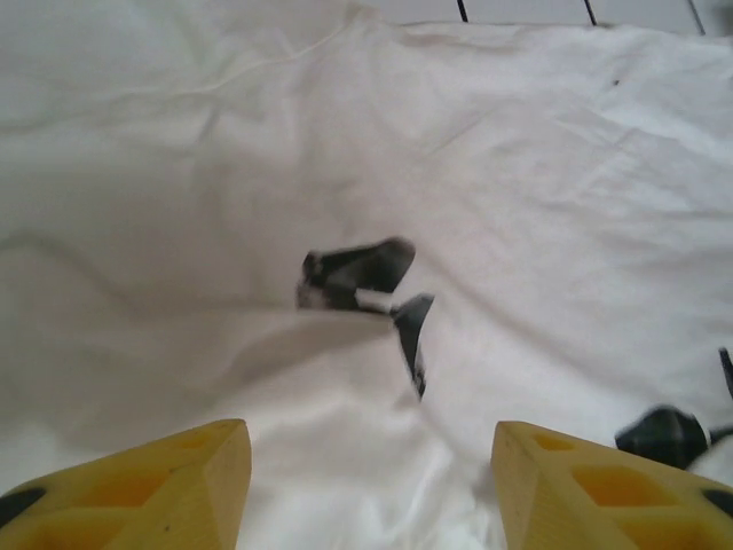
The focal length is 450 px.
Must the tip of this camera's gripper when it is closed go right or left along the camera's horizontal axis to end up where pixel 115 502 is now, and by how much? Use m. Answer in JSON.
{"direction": "left", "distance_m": 0.041}

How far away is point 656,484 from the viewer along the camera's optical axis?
0.216 feet

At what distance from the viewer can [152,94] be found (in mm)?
206

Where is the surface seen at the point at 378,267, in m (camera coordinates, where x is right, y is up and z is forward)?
(0.007, 0.005, 0.212)

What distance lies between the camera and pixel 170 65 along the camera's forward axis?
0.212 m

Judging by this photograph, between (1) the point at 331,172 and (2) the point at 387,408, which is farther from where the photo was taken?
(1) the point at 331,172

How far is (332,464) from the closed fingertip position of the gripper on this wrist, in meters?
0.100

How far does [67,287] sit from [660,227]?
30.8cm

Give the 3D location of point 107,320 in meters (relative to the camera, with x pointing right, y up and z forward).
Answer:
(-0.101, -0.017, 0.176)

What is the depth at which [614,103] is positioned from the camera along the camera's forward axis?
285 millimetres

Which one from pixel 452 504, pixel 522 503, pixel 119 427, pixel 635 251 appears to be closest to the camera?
pixel 522 503

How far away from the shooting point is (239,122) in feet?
0.701

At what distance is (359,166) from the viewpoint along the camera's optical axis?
0.224 metres

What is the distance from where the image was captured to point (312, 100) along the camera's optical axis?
0.744 feet

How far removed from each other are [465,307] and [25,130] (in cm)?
20.7

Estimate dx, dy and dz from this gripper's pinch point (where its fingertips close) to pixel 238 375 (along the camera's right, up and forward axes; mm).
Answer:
(-52, -5, 90)

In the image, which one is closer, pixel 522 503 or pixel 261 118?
pixel 522 503

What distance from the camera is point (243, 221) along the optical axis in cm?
20.1

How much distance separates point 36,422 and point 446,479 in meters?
0.161

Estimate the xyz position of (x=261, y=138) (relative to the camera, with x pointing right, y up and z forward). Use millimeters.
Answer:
(-49, 66, 214)

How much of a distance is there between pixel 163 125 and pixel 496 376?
0.630ft

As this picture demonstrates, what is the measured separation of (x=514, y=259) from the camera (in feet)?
0.767

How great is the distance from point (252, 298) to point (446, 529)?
12.7 centimetres

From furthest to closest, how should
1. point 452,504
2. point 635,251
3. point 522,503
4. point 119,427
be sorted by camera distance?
point 635,251
point 452,504
point 119,427
point 522,503

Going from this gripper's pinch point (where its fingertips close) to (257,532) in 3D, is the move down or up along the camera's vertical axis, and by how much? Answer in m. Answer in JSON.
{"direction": "down", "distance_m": 0.062}

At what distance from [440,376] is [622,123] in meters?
0.206

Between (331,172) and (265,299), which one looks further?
(331,172)
